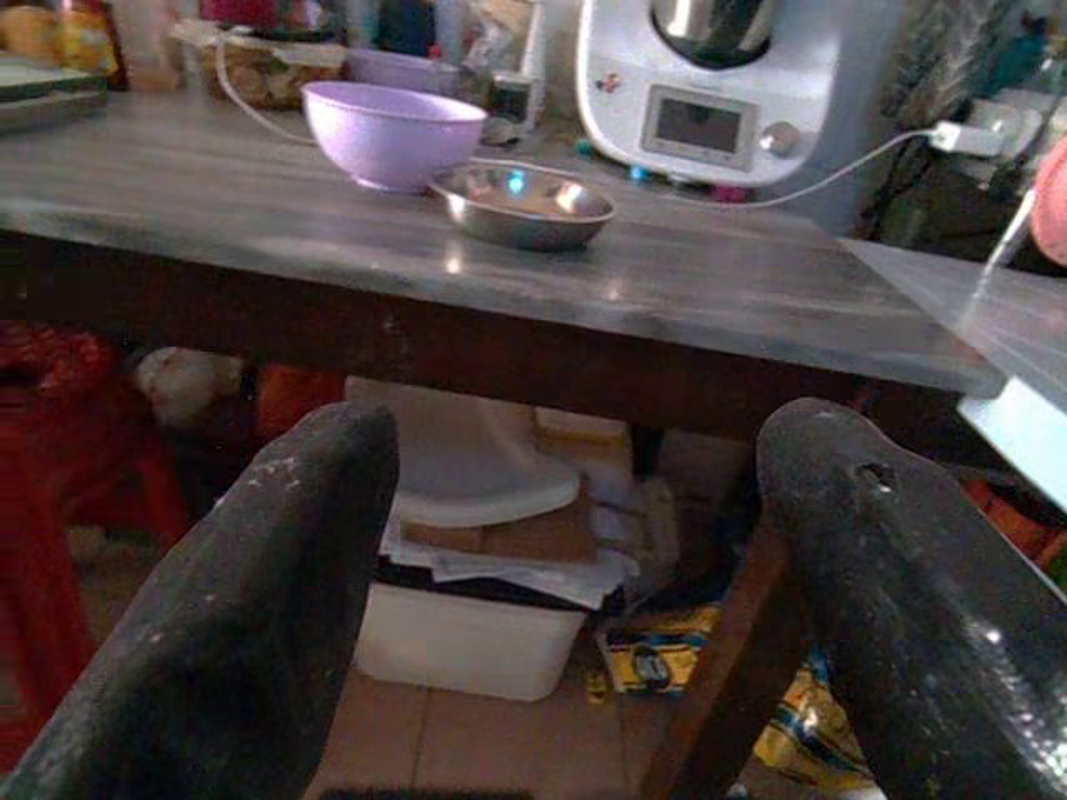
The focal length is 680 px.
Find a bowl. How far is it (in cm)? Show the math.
Pixel: (390, 137)
Edge pixels: (311, 126), (472, 153)
Size in pixels = sqrt((472 - 311)^2 + (153 - 126)^2) = 163 px
Actual size ≈ 12.0 cm
Depth = focal length * actual size / size in pixels = 680 * 12.0 / 163 = 50.1 cm
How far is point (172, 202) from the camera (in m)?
0.436
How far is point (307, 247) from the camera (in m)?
0.409
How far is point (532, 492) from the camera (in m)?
0.816
